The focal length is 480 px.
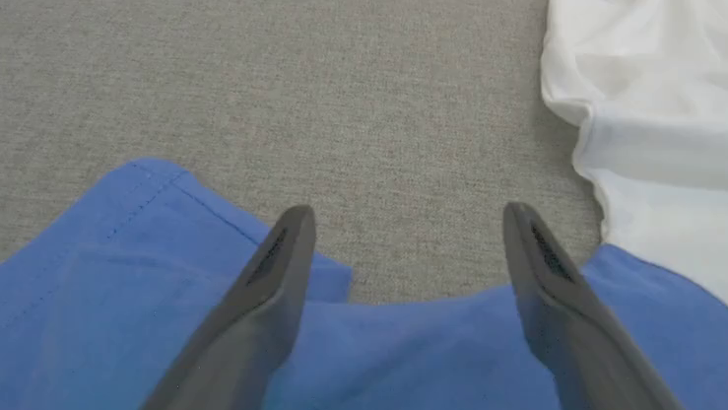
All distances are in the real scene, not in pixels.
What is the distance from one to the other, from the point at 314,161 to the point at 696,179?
0.461 feet

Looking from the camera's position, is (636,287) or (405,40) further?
(405,40)

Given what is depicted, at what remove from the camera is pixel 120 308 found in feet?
0.443

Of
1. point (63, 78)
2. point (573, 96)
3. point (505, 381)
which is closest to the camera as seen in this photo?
point (505, 381)

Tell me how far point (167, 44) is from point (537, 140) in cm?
16.6

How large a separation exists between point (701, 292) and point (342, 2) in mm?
205

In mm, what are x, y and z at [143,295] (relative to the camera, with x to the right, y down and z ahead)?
(-61, 25, 137)

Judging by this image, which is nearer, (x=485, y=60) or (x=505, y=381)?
(x=505, y=381)

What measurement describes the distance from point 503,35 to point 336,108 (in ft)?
0.334

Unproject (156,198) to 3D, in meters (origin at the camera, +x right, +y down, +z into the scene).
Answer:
(-0.066, -0.002, 0.157)

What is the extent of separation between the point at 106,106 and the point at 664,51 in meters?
0.242

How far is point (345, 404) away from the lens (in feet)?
0.395

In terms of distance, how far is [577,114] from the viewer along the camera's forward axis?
16.7 cm

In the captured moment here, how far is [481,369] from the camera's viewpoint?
0.408 feet

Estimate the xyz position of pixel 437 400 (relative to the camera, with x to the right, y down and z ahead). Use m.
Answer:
(0.019, 0.049, 0.121)

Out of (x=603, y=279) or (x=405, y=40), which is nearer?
(x=603, y=279)

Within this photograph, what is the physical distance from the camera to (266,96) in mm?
195

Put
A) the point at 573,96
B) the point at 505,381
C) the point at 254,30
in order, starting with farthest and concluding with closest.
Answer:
the point at 254,30 > the point at 573,96 > the point at 505,381

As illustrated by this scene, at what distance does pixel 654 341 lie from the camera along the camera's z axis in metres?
0.129

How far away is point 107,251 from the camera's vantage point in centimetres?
14.6

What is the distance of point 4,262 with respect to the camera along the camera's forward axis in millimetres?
145

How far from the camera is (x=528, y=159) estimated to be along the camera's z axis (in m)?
0.177
